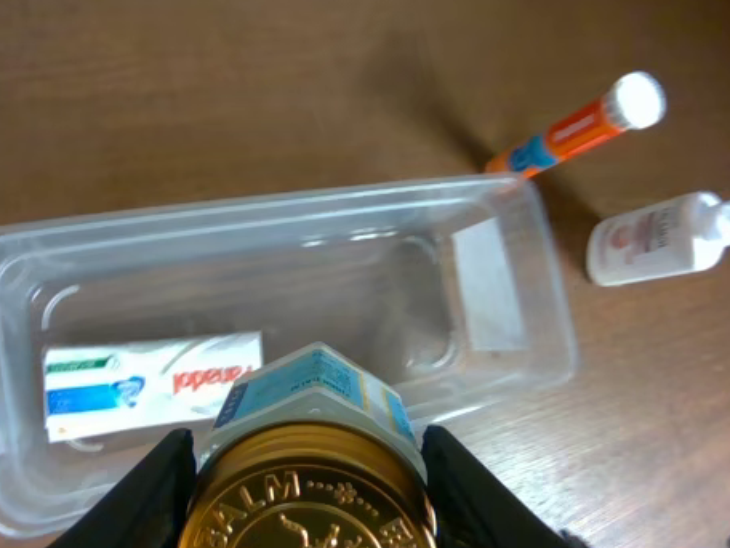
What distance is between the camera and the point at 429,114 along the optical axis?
0.440 meters

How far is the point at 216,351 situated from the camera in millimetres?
303

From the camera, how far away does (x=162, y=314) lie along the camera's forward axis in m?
0.327

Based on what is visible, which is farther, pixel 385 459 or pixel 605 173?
pixel 605 173

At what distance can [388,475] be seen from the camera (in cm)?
7.7

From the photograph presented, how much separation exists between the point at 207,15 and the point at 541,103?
0.305m

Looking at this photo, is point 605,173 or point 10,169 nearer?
point 10,169

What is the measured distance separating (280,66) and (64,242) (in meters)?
0.227

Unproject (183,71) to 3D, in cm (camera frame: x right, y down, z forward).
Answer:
(-13.0, -14.5, 36.0)

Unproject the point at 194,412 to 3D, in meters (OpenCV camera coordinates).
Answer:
(-0.099, 0.080, 0.293)

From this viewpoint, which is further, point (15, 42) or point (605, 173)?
point (605, 173)

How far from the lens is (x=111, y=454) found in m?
0.302

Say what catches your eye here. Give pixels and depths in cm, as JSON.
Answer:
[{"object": "shiny embossed gold lid", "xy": [300, 519], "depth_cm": 7.2}]

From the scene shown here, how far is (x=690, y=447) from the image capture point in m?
0.492

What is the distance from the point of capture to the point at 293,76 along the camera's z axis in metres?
0.395

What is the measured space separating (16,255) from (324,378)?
0.655 ft

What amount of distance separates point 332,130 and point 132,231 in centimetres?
19.6

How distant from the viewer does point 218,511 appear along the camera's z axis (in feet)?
0.235
